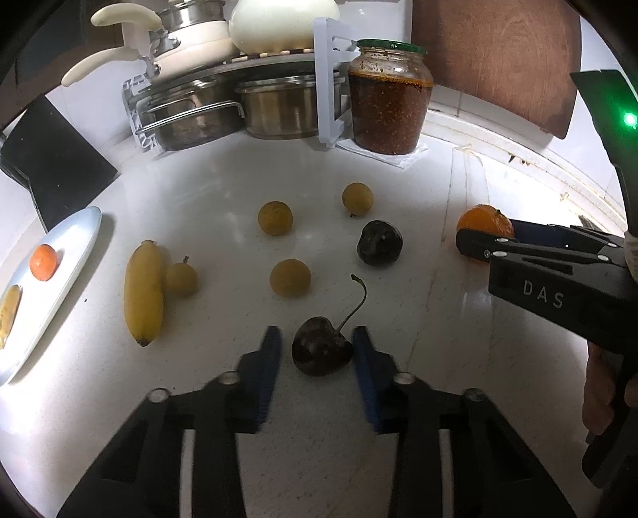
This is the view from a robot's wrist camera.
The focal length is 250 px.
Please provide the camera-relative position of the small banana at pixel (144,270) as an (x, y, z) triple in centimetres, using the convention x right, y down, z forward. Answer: (-11.6, 0.0, 13.8)
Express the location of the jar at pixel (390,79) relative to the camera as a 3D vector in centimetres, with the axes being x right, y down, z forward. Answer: (7.9, -20.0, 19.1)
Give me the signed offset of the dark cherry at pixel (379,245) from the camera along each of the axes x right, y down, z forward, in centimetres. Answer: (4.0, -1.5, 14.9)
